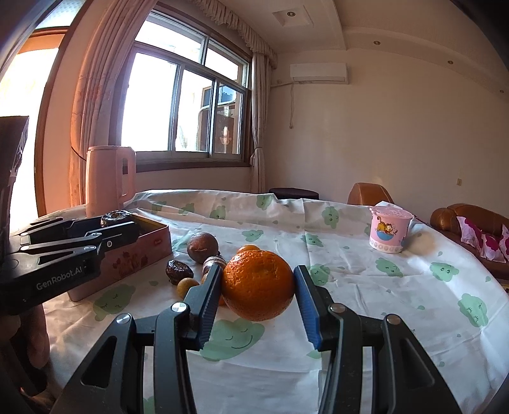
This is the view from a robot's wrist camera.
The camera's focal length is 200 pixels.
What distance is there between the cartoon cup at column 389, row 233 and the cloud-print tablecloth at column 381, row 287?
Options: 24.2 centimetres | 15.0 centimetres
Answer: 15.0 centimetres
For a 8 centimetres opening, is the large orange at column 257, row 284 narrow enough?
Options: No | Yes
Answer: Yes
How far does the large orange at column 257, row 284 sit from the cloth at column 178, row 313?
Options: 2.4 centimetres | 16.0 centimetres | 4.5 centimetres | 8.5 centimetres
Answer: 4.5 centimetres
